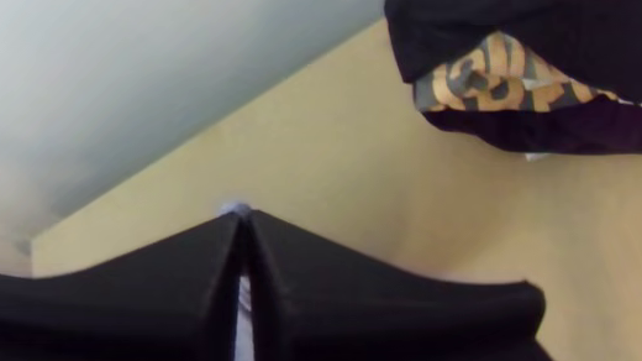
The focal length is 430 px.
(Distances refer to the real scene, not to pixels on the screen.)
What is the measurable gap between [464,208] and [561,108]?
0.491ft

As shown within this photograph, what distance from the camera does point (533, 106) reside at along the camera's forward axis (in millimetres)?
367

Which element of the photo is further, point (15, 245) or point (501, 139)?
point (15, 245)

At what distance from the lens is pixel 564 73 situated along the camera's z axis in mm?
312

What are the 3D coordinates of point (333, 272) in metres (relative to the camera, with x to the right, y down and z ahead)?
(0.002, 0.013, 0.061)

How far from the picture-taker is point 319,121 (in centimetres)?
55.1

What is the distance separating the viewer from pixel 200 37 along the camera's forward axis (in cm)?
62.4

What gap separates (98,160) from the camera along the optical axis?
844 mm

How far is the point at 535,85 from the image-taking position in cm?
35.3

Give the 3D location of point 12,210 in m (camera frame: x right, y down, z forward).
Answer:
(-0.836, 0.119, 0.949)

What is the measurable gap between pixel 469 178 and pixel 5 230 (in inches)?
51.40

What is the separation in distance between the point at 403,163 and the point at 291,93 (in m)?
0.193

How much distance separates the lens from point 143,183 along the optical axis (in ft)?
2.236

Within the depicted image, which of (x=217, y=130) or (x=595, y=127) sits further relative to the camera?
(x=217, y=130)

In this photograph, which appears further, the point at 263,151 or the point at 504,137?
the point at 263,151

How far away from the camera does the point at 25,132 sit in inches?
26.82

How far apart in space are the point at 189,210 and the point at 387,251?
0.310 m
